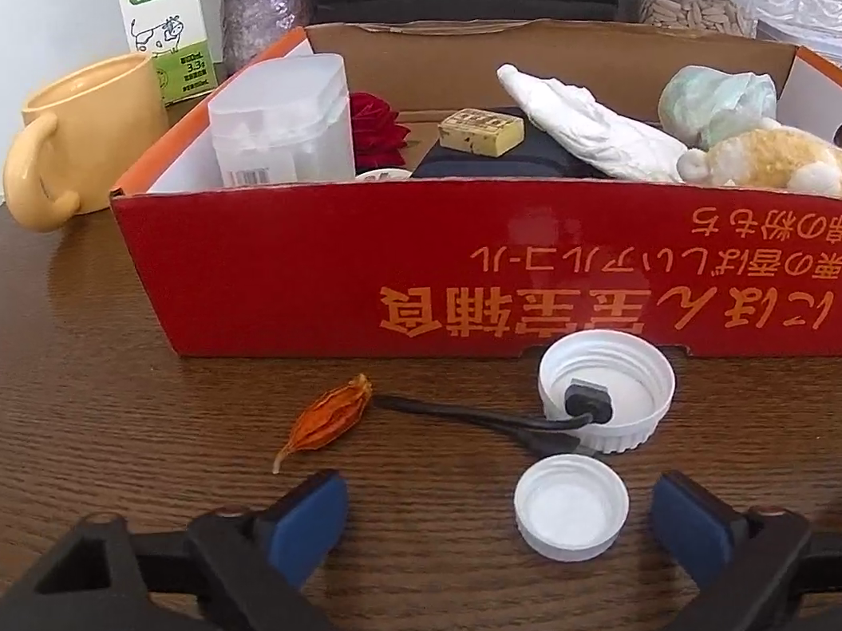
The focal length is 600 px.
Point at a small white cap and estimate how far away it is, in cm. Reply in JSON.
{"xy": [570, 517], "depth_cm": 14.9}
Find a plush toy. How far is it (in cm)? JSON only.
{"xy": [793, 162], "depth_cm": 18.4}
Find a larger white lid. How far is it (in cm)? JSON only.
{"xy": [637, 406], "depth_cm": 17.8}
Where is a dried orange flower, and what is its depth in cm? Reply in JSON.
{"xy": [330, 421], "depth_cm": 17.2}
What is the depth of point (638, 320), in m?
0.191
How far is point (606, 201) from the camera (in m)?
0.159
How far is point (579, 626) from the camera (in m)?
0.135
